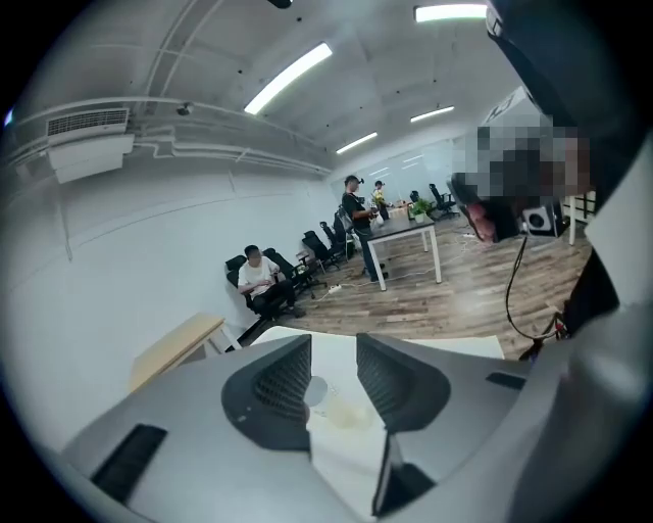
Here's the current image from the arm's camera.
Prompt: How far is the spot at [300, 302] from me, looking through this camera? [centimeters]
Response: Approximately 269.0 centimeters.

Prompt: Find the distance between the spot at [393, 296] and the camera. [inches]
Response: 71.9 inches.

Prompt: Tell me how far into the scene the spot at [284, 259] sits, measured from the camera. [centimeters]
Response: Close to 295.5 centimeters.

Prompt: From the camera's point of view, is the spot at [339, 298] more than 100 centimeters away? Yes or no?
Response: Yes

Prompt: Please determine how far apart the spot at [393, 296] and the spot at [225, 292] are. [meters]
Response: About 2.352 meters, straight-line.

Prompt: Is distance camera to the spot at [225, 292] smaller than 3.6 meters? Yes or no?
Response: Yes

